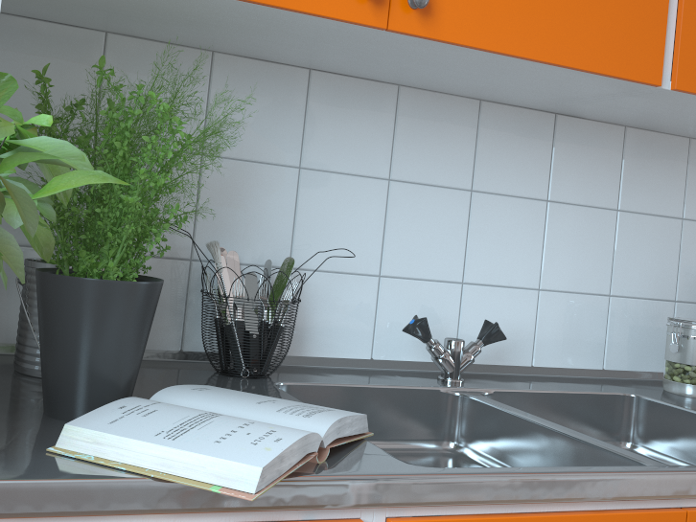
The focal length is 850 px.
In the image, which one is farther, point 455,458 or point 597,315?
point 597,315

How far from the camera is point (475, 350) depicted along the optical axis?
1.59 m

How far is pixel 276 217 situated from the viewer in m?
1.54

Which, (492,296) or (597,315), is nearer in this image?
(492,296)

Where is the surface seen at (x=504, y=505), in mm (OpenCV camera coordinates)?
(175, 274, 984)

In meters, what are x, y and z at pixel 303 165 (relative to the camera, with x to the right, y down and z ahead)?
(-0.08, -0.18, 1.56)

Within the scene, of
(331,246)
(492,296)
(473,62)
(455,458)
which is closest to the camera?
(473,62)

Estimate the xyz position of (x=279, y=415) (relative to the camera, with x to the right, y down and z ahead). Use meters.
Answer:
(-0.08, 0.17, 0.97)

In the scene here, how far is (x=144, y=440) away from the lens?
0.83 m

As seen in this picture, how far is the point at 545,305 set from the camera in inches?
71.2

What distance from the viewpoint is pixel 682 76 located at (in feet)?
4.77

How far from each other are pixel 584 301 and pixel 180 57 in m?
0.99

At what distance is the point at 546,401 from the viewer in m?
1.61

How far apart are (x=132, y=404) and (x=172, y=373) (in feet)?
1.40

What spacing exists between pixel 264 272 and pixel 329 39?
43 cm

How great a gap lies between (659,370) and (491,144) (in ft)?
2.18

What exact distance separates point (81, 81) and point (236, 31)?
0.28 meters

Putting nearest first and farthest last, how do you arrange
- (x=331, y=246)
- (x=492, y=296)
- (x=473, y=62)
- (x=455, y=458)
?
(x=473, y=62) → (x=455, y=458) → (x=331, y=246) → (x=492, y=296)

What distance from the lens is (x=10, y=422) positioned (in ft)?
3.07

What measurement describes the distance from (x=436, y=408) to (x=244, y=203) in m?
0.49

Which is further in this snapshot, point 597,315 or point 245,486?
point 597,315

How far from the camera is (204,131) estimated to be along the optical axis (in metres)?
1.22

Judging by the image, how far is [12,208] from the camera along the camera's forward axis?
0.19 m
